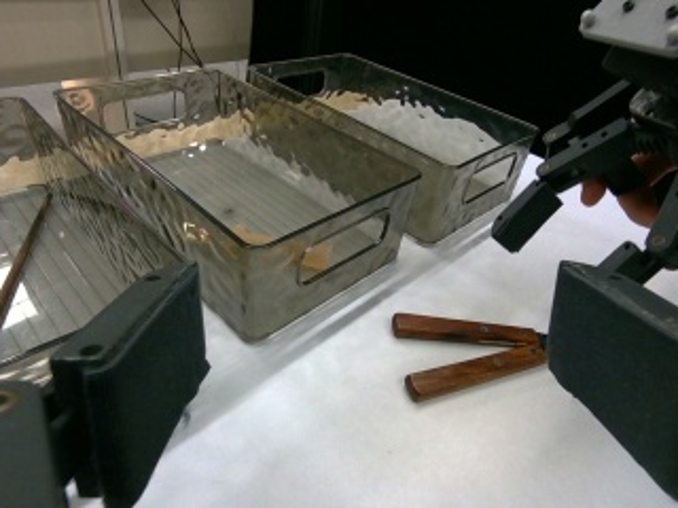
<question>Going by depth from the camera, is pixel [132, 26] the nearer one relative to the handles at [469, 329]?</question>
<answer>No.</answer>
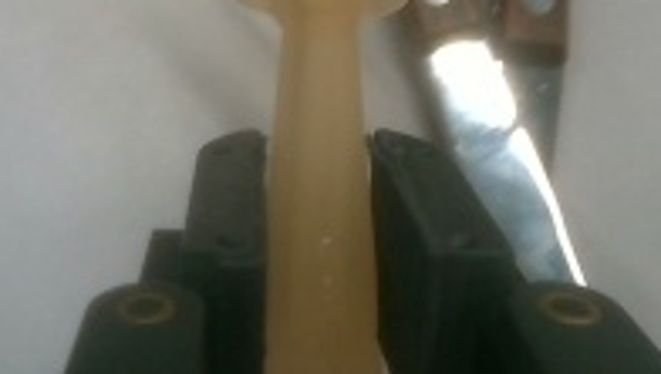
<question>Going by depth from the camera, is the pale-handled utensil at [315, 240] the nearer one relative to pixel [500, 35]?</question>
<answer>Yes.</answer>
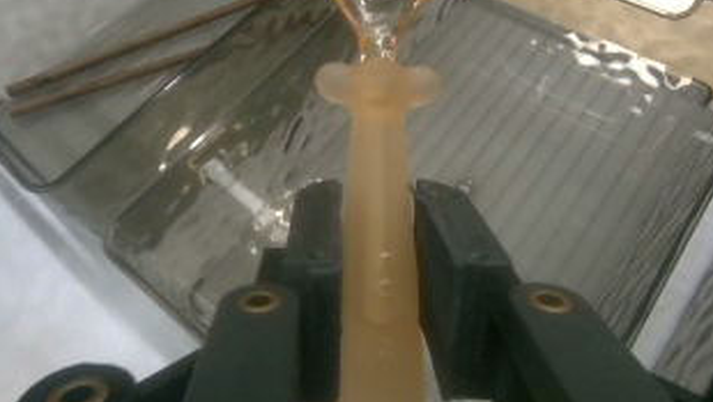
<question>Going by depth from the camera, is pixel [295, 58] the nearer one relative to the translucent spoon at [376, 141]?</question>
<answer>No.</answer>
